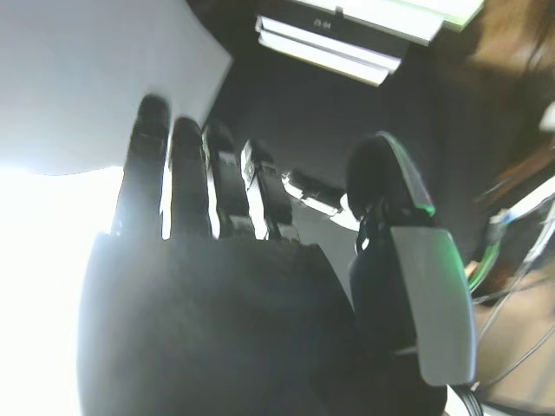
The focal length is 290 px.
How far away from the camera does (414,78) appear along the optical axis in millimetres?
905

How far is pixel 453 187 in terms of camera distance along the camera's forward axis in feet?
3.04

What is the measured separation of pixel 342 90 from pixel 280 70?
0.19m

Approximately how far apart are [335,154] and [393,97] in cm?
27.2

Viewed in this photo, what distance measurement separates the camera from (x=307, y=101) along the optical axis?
0.81 m

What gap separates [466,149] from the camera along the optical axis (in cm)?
94.6

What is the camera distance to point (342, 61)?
1.318 ft

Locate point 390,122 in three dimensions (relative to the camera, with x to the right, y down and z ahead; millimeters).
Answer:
(317, -322, 874)

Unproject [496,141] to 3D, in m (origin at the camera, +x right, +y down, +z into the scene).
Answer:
(0.722, -0.298, 0.972)

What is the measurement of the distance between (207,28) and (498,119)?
3.251 ft

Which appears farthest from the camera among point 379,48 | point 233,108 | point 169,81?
point 233,108

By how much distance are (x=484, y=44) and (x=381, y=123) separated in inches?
18.39

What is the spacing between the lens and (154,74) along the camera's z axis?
429 mm

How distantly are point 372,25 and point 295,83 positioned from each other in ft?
1.70

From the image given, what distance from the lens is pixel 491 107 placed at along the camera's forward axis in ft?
3.20

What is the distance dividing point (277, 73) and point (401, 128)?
1.340 feet

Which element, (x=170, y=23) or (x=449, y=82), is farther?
(x=449, y=82)

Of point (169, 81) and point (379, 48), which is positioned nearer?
point (379, 48)

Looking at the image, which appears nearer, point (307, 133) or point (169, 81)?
point (169, 81)

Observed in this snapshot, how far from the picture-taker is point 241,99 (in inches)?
30.16

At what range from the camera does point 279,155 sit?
0.79 meters

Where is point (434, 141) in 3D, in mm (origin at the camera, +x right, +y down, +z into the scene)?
(471, -277, 914)

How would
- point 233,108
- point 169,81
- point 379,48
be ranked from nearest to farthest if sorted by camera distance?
point 379,48
point 169,81
point 233,108
